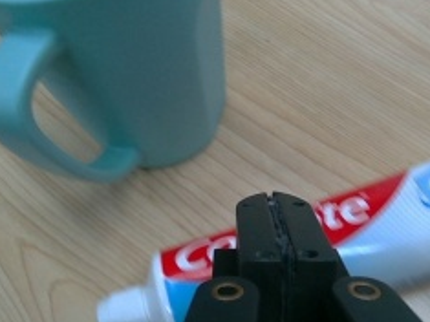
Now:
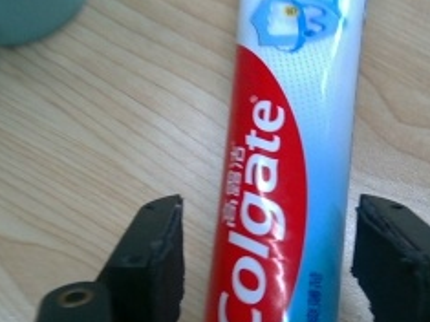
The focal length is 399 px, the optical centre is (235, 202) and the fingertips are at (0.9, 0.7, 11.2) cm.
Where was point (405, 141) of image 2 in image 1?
out of view
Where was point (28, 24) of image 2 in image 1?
[166, 153]
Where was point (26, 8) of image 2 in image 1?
[171, 143]
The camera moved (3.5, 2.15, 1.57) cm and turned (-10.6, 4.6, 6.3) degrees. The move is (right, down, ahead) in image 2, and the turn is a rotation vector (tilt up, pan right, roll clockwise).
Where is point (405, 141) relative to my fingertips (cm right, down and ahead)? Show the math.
Match in image 1: out of view, so can't triangulate
Depth by eye ≈ 14.6 cm
Right of the camera = (x − centre x) × depth ÷ focal length = (405 − 235) × 14.6 ÷ 399 = 6.2 cm
Down from the camera = (y − centre y) × depth ÷ focal length = (141 − 202) × 14.6 ÷ 399 = -2.2 cm
From the fingertips = (right, down, depth) − fingertips = (6.2, -2.2, 14.6) − (0.9, 0.7, 11.2) = (5.3, -2.9, 3.4) cm
If I closed now, would that point be between the fingertips? no
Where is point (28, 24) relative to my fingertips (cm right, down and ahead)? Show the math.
Match in image 1: (166, 153)
Lens distortion: small
Without the rotation = (166, 153) rotated by (10.6, -4.6, -6.3) degrees = (119, 84)
Disparity in x = 119 − 28 = 91 px
Pixels from centre = 119 − 235 = -116 px
Depth = (focal length × move right − pixels from centre × move ahead) ÷ disparity = (399 × 3.5 − (-116) × 1.57) ÷ 91 = (1396.5 − (-182.12)) ÷ 91 = 1578.62 ÷ 91 = 17.3 cm
Right of the camera = (x − centre x) × depth ÷ focal length = (28 − 235) × 17.3 ÷ 399 = -9.0 cm
Down from the camera = (y − centre y) × depth ÷ focal length = (24 − 202) × 17.3 ÷ 399 = -7.7 cm
From the fingertips = (right, down, depth) − fingertips = (-9.0, -7.7, 17.3) − (0.9, 0.7, 11.2) = (-9.9, -8.4, 6.1) cm
If I closed now, would that point be between the fingertips? no
